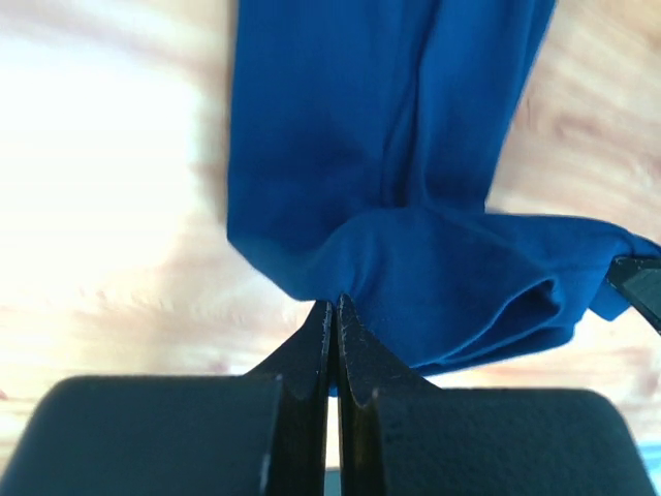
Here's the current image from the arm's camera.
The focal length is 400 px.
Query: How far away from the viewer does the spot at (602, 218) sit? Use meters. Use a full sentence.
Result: The distance between the lens and the spot at (602, 218) is 0.370 meters.
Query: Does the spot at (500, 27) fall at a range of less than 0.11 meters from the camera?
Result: No
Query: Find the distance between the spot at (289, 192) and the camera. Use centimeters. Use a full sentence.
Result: From where the picture was taken, the spot at (289, 192) is about 25.0 centimeters away.
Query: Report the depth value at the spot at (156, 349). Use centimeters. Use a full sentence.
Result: The spot at (156, 349) appears at a camera distance of 27.2 centimeters.
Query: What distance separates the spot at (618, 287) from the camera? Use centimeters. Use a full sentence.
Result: The distance between the lens and the spot at (618, 287) is 19.4 centimeters.
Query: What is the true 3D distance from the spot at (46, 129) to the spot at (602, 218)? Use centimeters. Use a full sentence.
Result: Going straight from the spot at (46, 129) to the spot at (602, 218) covers 42.8 centimeters.
